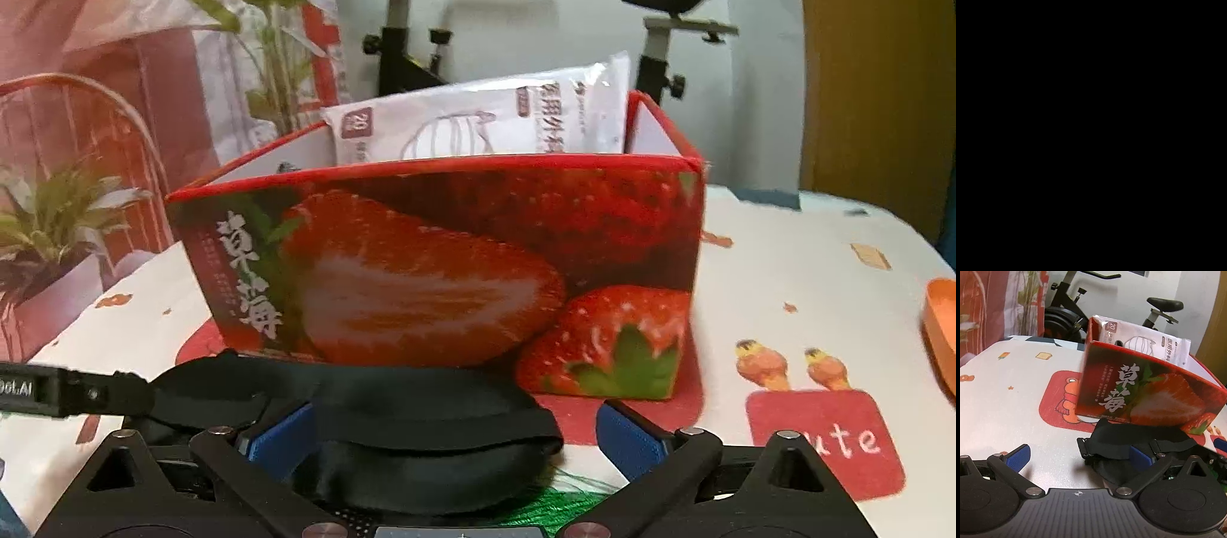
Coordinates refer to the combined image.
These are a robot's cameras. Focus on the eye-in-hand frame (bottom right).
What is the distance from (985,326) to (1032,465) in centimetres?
41.3

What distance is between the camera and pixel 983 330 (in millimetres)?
320

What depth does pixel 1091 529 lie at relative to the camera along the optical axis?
0.037 m

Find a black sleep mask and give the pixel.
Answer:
[1134,441]

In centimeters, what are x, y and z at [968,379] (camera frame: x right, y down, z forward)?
(-26.8, -5.9, 25.0)

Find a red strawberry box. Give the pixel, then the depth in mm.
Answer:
[1143,394], 223 mm

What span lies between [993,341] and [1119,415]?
45.3 centimetres

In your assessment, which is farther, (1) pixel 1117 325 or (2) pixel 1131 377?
(1) pixel 1117 325

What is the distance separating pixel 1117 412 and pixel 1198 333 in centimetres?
83.4

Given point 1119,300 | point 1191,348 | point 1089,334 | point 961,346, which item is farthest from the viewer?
point 1119,300

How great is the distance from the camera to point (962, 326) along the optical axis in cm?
22.7

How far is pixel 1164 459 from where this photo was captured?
8.6 centimetres

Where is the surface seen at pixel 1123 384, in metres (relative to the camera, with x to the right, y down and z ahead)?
(0.042, -0.029, 0.212)

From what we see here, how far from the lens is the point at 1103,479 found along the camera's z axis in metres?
0.178

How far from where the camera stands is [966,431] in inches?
6.68

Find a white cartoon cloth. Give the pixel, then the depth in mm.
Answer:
(990, 394), 238 mm

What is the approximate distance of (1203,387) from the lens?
209 mm

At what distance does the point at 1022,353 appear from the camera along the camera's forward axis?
0.382m

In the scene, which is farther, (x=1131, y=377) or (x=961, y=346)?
(x=961, y=346)

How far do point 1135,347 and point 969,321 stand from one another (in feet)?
1.389
